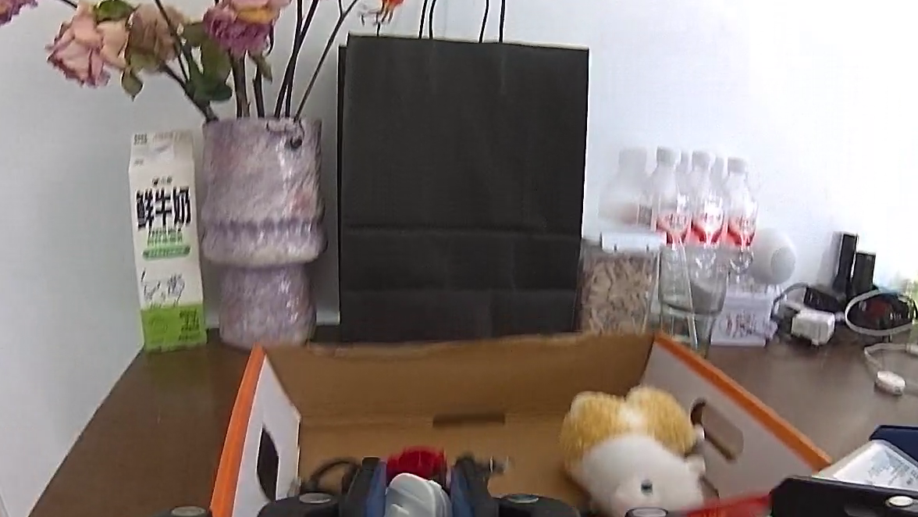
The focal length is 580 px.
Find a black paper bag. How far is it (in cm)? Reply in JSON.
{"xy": [461, 146], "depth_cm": 57.1}
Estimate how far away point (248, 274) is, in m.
0.578
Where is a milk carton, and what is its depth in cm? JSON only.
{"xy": [161, 160], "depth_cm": 54.4}
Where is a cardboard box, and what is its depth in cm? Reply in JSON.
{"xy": [309, 407], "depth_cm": 44.2}
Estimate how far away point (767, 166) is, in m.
0.728
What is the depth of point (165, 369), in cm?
55.3
